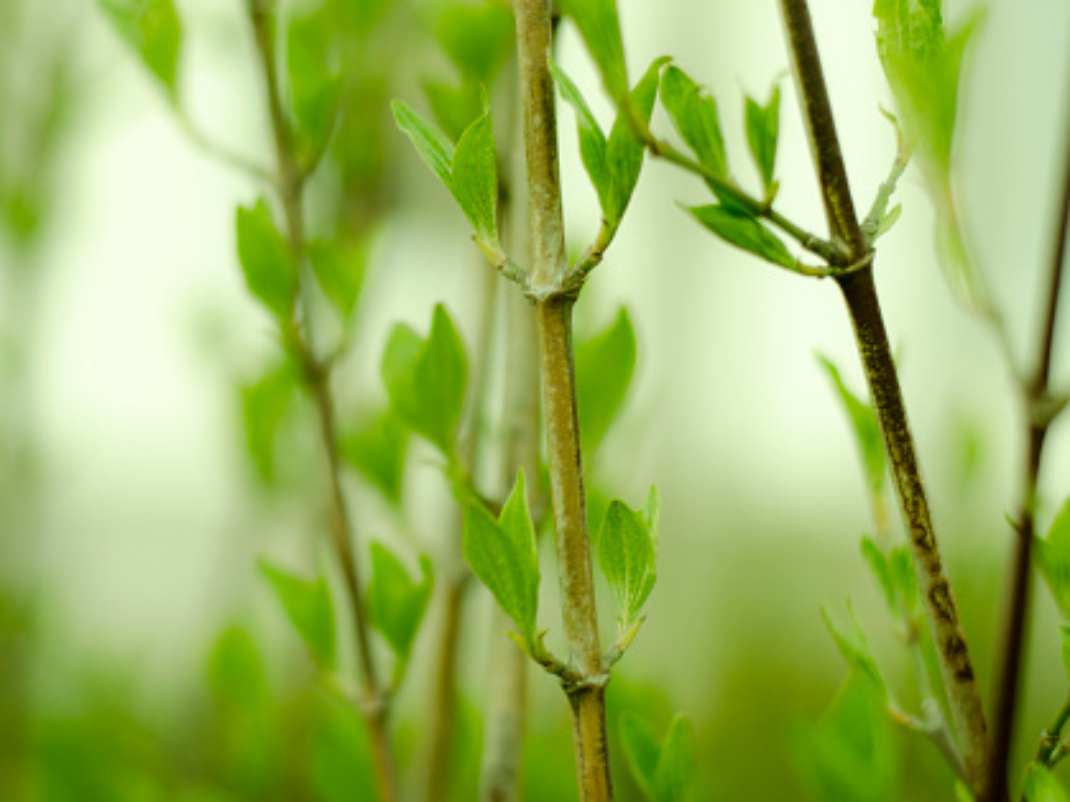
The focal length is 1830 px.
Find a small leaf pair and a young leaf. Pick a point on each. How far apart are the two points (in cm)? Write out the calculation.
Small leaf pair: at (506, 558), depth ≈ 25.9 cm
Young leaf: at (629, 146), depth ≈ 25.6 cm
Offset in the image plane ≈ 6.0 cm
Depth offset = 25.9 − 25.6 = 0.3 cm
Total distance = √(offset in the image plane² + depth offset²) = √(6.0² + 0.3²) = 6.0 cm
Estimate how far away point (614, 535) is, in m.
0.263
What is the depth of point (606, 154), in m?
0.258
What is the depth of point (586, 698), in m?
0.261
